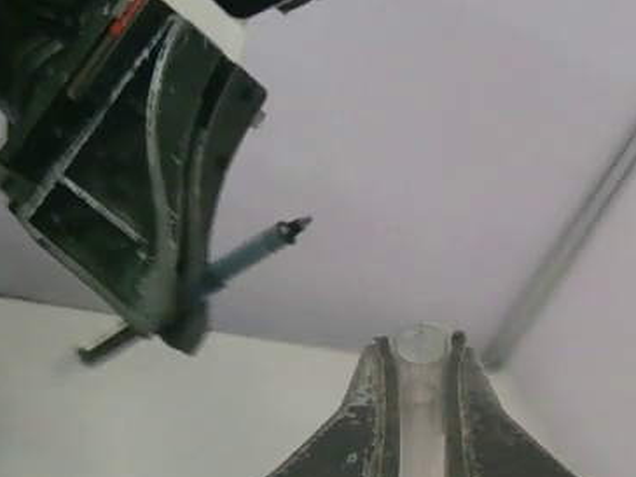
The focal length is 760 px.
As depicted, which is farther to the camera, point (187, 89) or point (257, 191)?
point (257, 191)

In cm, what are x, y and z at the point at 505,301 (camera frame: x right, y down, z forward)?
(27.8, 9.3, 108.5)

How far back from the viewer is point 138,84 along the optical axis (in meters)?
0.301

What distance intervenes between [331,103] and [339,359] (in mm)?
310

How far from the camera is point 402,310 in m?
1.041

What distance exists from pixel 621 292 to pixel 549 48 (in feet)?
1.077

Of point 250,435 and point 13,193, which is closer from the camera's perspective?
point 13,193

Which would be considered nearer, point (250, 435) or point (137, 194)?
point (137, 194)

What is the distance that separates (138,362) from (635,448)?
589 mm

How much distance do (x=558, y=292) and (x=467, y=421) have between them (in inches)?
39.52

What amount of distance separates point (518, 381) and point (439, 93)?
18.13 inches

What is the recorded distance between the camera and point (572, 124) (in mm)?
939

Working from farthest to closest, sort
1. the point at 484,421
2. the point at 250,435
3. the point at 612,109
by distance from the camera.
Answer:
the point at 612,109, the point at 250,435, the point at 484,421

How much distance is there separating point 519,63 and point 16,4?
0.641 meters

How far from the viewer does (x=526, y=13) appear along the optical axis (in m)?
0.837

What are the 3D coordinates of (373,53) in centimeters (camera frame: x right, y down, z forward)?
(6.2, -19.9, 82.3)

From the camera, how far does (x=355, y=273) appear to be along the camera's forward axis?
985 millimetres

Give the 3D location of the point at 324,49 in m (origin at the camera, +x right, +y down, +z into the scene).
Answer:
(0.010, -0.197, 0.808)

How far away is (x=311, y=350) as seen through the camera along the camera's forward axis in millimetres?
933

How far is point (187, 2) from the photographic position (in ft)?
1.034

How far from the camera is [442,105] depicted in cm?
87.9

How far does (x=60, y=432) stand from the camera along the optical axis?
68.2cm

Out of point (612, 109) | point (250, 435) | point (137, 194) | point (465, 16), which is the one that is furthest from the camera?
point (612, 109)
